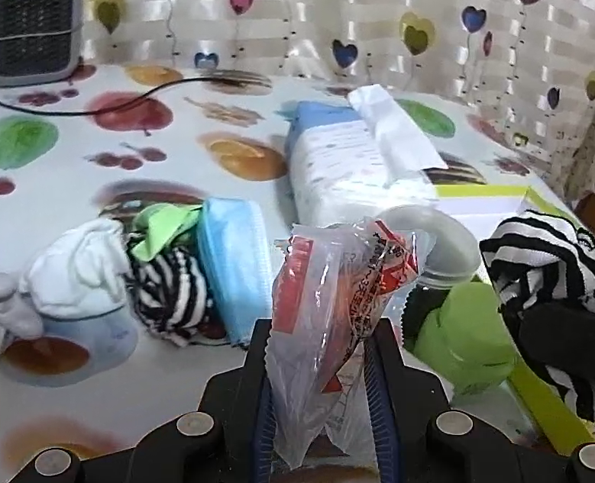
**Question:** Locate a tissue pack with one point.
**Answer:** (350, 159)

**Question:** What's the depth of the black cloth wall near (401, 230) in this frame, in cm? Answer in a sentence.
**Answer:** I can't tell, because I don't see any black cloth wall.

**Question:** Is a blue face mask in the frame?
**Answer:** yes

